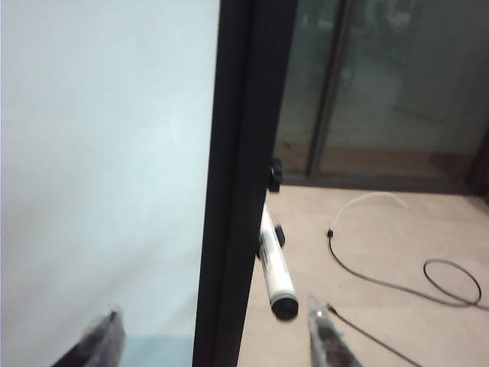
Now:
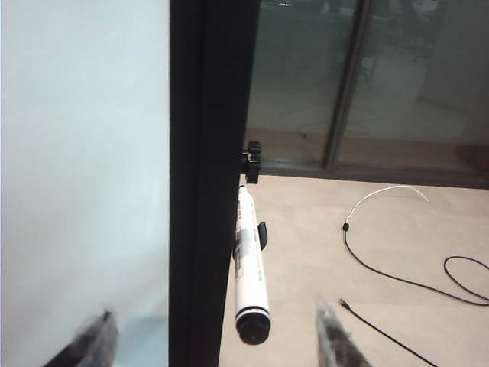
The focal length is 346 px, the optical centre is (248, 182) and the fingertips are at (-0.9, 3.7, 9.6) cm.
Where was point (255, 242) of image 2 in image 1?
[276, 241]
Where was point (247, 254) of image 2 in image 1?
[273, 250]
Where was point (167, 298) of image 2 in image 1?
[197, 295]
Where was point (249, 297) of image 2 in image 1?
[280, 285]
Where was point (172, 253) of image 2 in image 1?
[204, 254]
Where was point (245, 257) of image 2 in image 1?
[271, 253]
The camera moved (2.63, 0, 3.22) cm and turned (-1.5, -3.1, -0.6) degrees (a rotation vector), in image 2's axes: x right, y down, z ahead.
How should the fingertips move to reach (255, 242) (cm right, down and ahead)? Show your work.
Same point in image 1: (276, 241)
Lens distortion: small
Without the rotation = (276, 241) rotated by (1.5, 3.1, 0.6) degrees = (294, 232)
Disparity in x = 294 - 255 = 39 px
Pixels from centre = 294 - 248 = 46 px
Depth = (focal length * move right - pixels from centre * move ahead) / disparity = (346 * 2.63 - 46 * 3.22) / 39 = (909.98 - 148.12) / 39 = 761.86 / 39 = 19.5 cm
Right of the camera = (x - centre x) * depth / focal length = (255 - 248) * 19.5 / 346 = 0.4 cm
Down from the camera = (y - centre y) * depth / focal length = (242 - 182) * 19.5 / 346 = 3.4 cm
From the fingertips = (right, down, depth) - fingertips = (0.4, 3.4, 19.5) - (-0.9, 3.7, 9.6) = (1.3, -0.3, 9.9) cm
Between the fingers? no
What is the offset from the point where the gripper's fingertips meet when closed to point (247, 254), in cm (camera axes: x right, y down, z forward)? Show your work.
Same point in image 1: (273, 250)
Lens distortion: small
Without the rotation = (273, 250) rotated by (1.5, 3.1, 0.6) degrees = (291, 241)
Disparity in x = 291 - 247 = 44 px
Pixels from centre = 291 - 248 = 43 px
Depth = (focal length * move right - pixels from centre * move ahead) / disparity = (346 * 2.63 - 43 * 3.22) / 44 = (909.98 - 138.46) / 44 = 771.52 / 44 = 17.5 cm
Right of the camera = (x - centre x) * depth / focal length = (247 - 248) * 17.5 / 346 = -0.1 cm
Down from the camera = (y - centre y) * depth / focal length = (254 - 182) * 17.5 / 346 = 3.6 cm
From the fingertips = (right, down, depth) - fingertips = (-0.1, 3.6, 17.5) - (-0.9, 3.7, 9.6) = (0.8, -0.1, 7.9) cm
Between the fingers? no
